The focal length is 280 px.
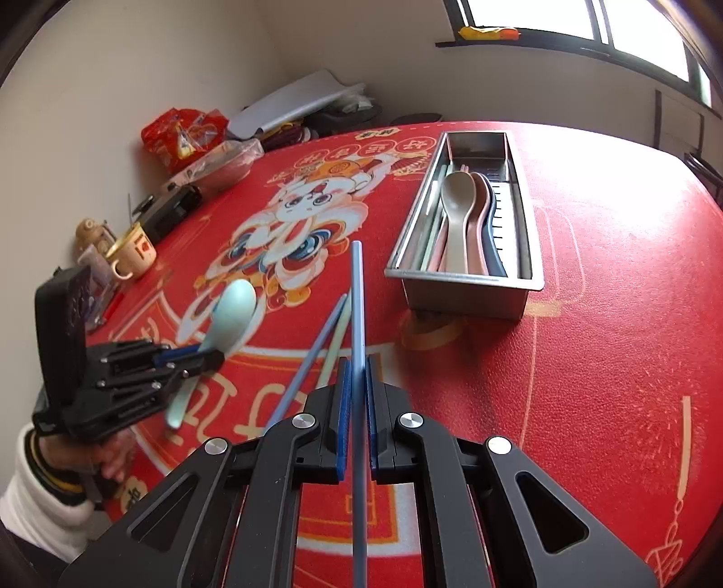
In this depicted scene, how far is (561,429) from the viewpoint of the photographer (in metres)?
0.111

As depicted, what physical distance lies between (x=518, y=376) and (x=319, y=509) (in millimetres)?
139

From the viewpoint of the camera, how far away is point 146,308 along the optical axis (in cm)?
34.7

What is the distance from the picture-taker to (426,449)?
0.066 metres

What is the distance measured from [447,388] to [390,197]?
23.8 centimetres

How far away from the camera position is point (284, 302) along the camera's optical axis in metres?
0.247

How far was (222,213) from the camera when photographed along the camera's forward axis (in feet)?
1.555

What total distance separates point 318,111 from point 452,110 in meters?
0.581

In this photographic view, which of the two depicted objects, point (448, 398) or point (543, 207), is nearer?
point (448, 398)

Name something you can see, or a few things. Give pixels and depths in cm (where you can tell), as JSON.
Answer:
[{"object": "blue chopstick", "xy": [357, 298]}, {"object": "bagged bowl", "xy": [217, 167], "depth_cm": 56.7}, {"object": "metal utensil tray", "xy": [465, 285], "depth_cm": 15.7}, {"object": "yellow mug", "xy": [133, 253], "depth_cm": 40.1}]

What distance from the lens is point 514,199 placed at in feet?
0.803

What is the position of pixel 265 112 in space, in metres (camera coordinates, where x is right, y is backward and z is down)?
(-0.366, -0.893, -0.755)

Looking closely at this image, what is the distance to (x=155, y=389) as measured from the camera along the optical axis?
14.7 centimetres

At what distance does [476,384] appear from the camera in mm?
148

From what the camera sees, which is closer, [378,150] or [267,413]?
[267,413]

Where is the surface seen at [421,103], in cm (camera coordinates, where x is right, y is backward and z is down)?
(29.2, -100.1, -88.3)

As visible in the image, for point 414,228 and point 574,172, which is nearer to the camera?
point 414,228

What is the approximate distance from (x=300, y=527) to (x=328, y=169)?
47.8 centimetres
